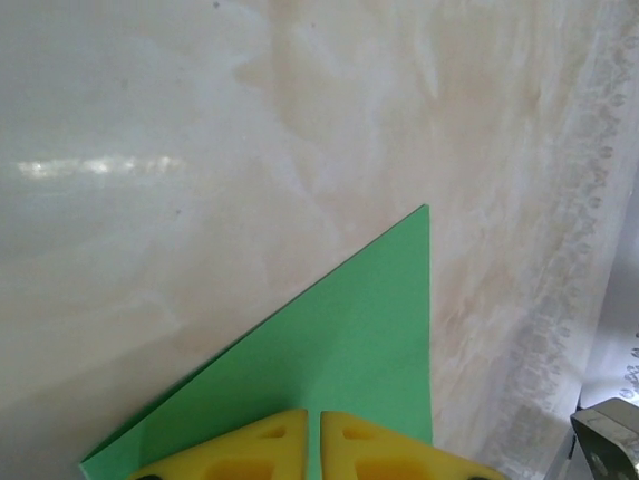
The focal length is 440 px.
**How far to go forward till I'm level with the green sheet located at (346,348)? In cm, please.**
About 1.7 centimeters along the axis.

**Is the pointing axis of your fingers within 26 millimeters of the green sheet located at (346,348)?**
yes

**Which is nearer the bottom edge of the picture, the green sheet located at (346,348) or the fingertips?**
The fingertips are nearer the bottom of the picture than the green sheet located at (346,348).

